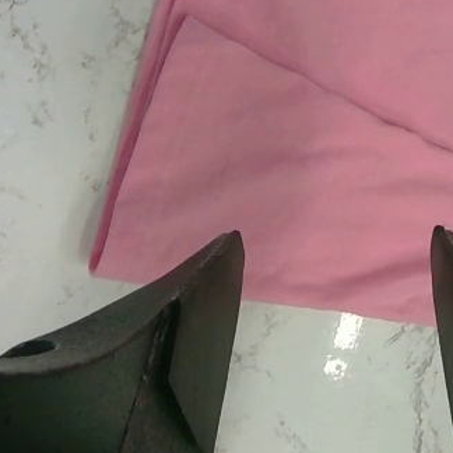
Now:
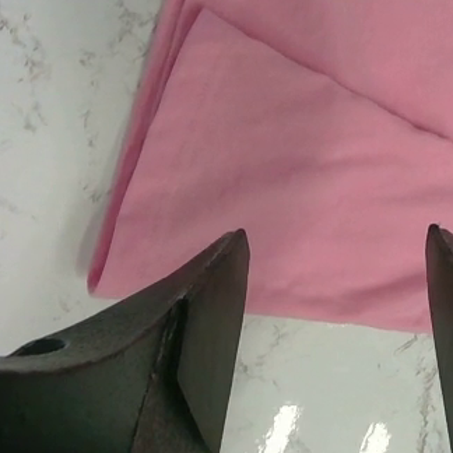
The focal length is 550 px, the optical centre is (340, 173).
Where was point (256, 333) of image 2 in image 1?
[248, 322]
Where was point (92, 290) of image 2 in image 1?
[93, 271]
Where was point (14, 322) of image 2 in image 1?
[22, 305]
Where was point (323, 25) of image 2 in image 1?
[295, 31]
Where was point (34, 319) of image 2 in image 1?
[40, 303]
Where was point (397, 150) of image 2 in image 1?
[370, 144]
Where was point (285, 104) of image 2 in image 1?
[265, 101]
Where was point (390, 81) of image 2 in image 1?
[359, 81]
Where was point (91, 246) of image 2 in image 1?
[92, 234]
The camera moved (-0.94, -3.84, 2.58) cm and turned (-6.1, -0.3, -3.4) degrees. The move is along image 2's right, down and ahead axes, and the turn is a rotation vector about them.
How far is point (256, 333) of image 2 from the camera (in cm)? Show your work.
Same point in image 1: (248, 322)
Lens distortion: small
Corrected for the turn = (248, 322) rotated by (6.1, 0.3, 3.4) degrees = (246, 255)
Shift in y = 255 - 333 = -78 px
Pixels from centre = 255 - 173 = 82 px
Depth = (focal length * move down - pixels from centre * move ahead) / shift = (550 * (-3.84) - 82 * 2.58) / (-78) = (-2112 - 211.56) / (-78) = -2323.56 / (-78) = 29.8 cm
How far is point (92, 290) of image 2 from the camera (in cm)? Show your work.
Same point in image 1: (93, 271)
Lens distortion: small
Corrected for the turn = (93, 271) rotated by (6.1, 0.3, 3.4) degrees = (96, 197)
Shift in y = 197 - 290 = -93 px
Pixels from centre = 197 - 173 = 24 px
Depth = (focal length * move down - pixels from centre * move ahead) / shift = (550 * (-3.84) - 24 * 2.58) / (-93) = (-2112 - 61.92) / (-93) = -2173.92 / (-93) = 23.4 cm
